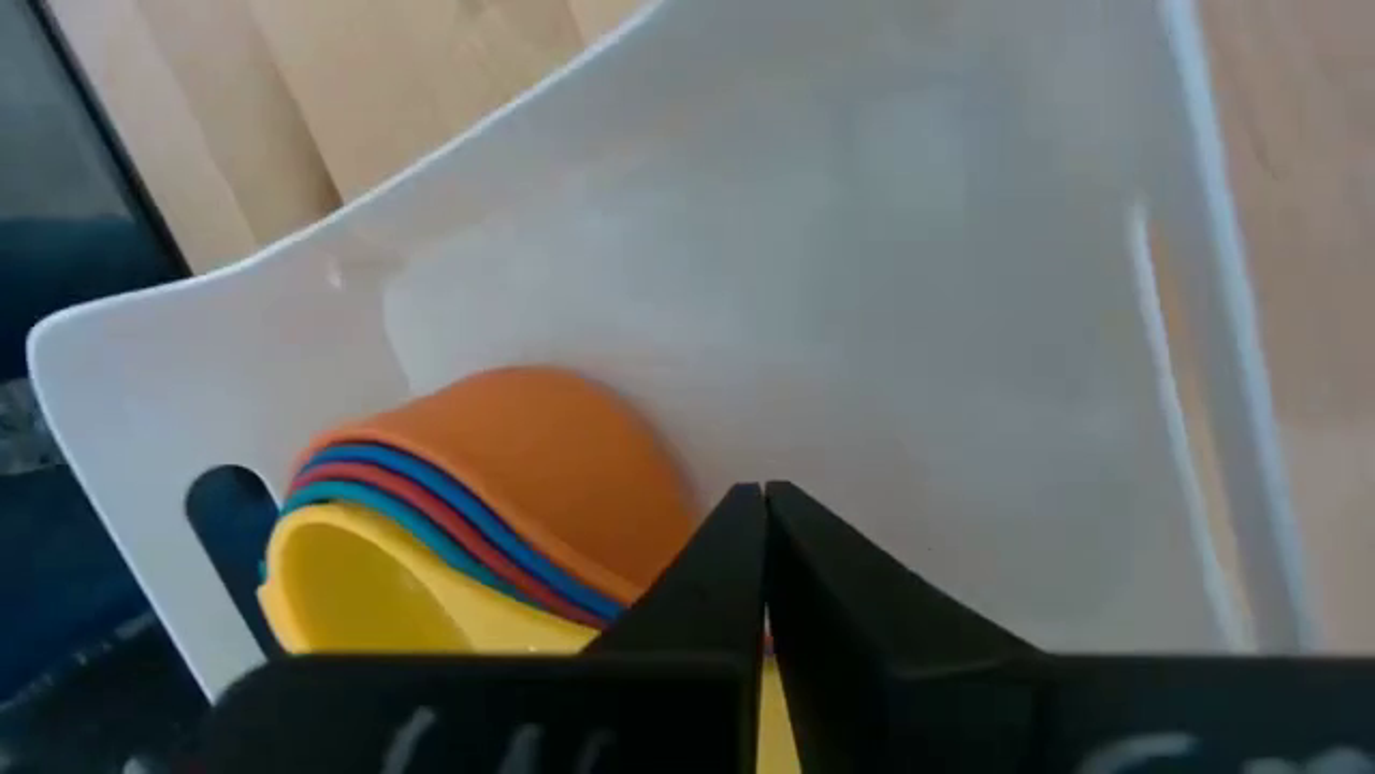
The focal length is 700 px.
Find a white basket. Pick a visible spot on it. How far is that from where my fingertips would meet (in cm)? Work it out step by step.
Where the fingertips would meet: pixel (757, 510), depth ≈ 10.9 cm
White basket: pixel (795, 218), depth ≈ 13.5 cm
Ahead = object depth − fingertip depth = 13.5 − 10.9 = 2.6 cm
Right of the fingertips ≈ 1.0 cm
Down from the fingertips ≈ -5.2 cm
Distance = √(ahead² + right² + down²) = √(2.6² + 1.0² + (-5.2)²) = 5.9 cm
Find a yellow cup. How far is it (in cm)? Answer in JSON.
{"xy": [359, 594], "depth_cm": 14.7}
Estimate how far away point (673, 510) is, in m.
0.154
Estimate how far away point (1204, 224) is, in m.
0.106
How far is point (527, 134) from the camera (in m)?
0.156
